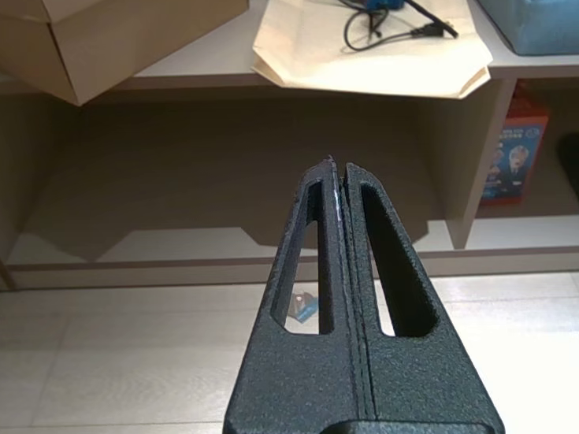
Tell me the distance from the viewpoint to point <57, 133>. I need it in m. 1.095 metres, roughly.
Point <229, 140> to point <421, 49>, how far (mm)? Around 540 millimetres, point to point.
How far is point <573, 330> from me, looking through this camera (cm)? I'd say 86.7 centimetres.
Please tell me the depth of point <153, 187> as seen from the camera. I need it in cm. 102.7 centimetres, roughly.
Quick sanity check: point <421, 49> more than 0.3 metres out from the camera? yes
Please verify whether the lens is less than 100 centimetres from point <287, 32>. yes
